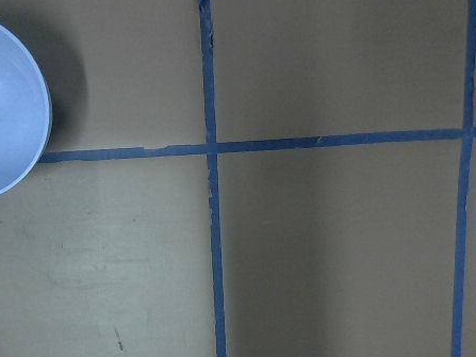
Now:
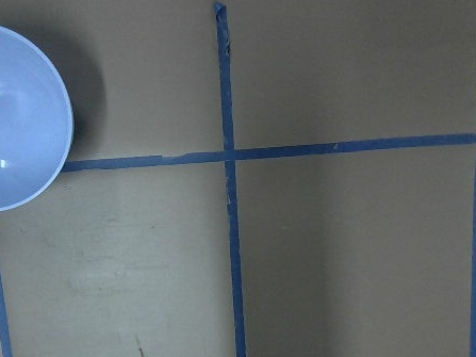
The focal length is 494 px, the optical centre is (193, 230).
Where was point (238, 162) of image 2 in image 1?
[220, 155]
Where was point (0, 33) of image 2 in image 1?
out of view
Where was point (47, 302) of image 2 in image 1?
[26, 294]
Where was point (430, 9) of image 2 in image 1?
[416, 2]
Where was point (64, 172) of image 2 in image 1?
[44, 162]
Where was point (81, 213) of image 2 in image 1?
[61, 205]
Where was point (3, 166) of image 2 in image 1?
out of view
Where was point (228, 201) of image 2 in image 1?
[210, 195]
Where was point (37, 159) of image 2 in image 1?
[16, 149]
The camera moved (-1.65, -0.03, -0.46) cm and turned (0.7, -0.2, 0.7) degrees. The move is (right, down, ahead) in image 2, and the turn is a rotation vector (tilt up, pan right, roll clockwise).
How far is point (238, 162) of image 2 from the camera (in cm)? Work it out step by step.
Same point in image 1: (220, 155)
Lens distortion: small
Without the rotation = (220, 155) rotated by (-0.7, 0.2, -0.7) degrees = (221, 161)
Shift in x = 221 - 238 = -17 px
Pixels from centre = 221 - 193 = 28 px
Depth = (focal length · move right - pixels from centre · move ahead) / shift = (494 · (-1.65) - 28 · (-0.46)) / (-17) = (-815.1 - (-12.88)) / (-17) = -802.22 / (-17) = 47.2 cm
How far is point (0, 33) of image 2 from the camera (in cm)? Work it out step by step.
Same point in image 1: out of view, so can't triangulate
Depth by eye ≈ 39.2 cm
